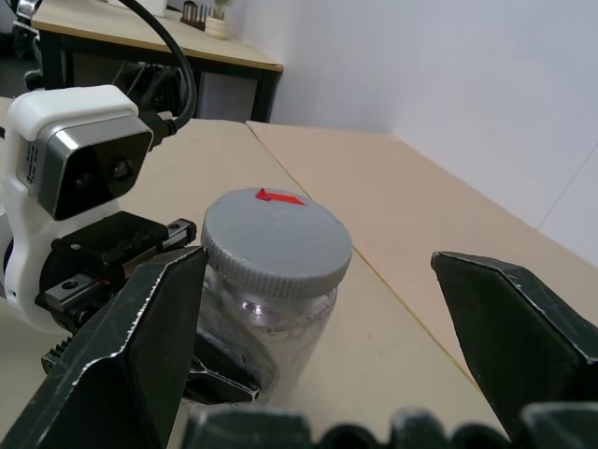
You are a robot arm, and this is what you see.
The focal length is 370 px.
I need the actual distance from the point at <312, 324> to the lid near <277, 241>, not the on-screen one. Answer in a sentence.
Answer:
The 3D distance between the point at <312, 324> and the lid near <277, 241> comes to 0.031 m.
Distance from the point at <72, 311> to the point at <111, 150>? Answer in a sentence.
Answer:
Taking depth into account, the point at <111, 150> and the point at <72, 311> are 0.063 m apart.
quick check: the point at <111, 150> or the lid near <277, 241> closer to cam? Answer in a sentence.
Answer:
Between the point at <111, 150> and the lid near <277, 241>, the one closer to the camera is the lid near <277, 241>.
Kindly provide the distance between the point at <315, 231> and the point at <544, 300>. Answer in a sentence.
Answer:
A straight line from the point at <315, 231> to the point at <544, 300> would be 0.074 m long.
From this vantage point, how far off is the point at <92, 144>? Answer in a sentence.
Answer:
Seen from the camera, the point at <92, 144> lies at a depth of 0.130 m.
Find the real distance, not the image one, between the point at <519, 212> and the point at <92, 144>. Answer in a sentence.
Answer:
The point at <92, 144> lies at a distance from the point at <519, 212> of about 0.722 m.
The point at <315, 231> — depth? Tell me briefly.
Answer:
The point at <315, 231> sits 0.128 m from the camera.
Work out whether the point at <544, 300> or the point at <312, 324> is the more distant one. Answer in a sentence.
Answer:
In terms of distance to the camera, between the point at <544, 300> and the point at <312, 324> the larger belongs to the point at <312, 324>.
